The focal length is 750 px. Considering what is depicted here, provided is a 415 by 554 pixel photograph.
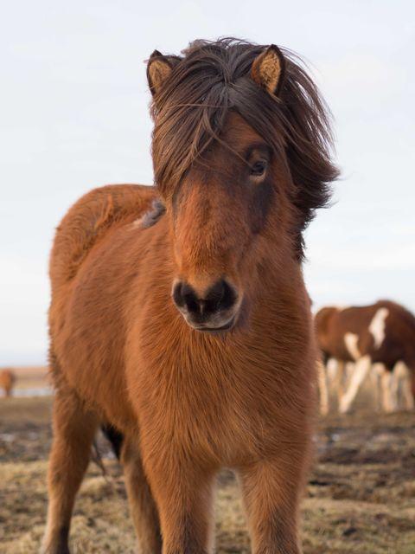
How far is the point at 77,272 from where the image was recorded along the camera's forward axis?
452cm

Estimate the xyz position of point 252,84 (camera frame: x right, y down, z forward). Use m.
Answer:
(0.17, -0.72, 2.78)

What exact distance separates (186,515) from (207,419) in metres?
0.38

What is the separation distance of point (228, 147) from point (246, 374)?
879 mm

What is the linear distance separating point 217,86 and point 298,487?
1561mm

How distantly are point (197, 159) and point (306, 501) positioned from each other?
13.4ft

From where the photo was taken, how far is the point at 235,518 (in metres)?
5.36

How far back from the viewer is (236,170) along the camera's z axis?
2.58 m

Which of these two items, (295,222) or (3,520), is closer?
(295,222)

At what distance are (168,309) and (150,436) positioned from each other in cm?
51

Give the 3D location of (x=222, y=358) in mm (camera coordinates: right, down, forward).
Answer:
(59, 316, 2883)

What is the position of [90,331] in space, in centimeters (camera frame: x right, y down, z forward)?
(-61, 28, 386)

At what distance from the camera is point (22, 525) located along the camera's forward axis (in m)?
5.45

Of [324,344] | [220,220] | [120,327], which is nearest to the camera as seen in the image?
[220,220]

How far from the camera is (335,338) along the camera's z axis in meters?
18.3

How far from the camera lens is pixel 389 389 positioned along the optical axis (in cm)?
1716

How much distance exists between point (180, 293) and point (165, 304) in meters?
0.67

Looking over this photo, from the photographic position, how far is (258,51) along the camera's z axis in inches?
117

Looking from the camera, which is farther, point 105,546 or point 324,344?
point 324,344

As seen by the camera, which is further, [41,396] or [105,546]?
[41,396]

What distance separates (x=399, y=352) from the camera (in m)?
16.6

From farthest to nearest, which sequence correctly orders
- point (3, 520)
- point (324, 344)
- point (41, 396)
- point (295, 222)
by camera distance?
point (41, 396), point (324, 344), point (3, 520), point (295, 222)

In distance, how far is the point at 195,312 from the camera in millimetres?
2352
